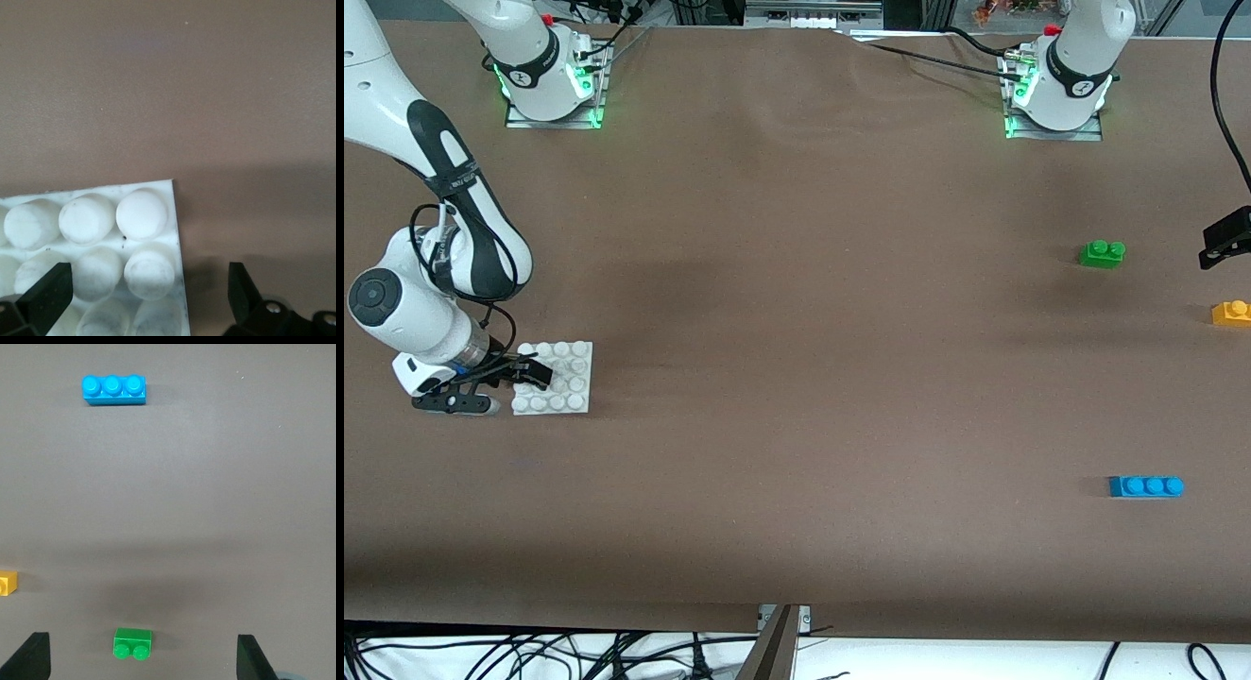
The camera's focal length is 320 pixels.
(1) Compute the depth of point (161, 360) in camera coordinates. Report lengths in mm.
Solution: It's 513 millimetres away.
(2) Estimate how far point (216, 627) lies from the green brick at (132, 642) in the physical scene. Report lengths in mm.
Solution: Estimated: 154 millimetres.
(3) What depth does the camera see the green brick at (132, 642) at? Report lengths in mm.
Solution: About 522 millimetres.
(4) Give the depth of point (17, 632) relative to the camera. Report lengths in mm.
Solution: Around 552 millimetres.
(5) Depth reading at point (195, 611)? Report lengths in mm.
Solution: Estimated at 562 millimetres.
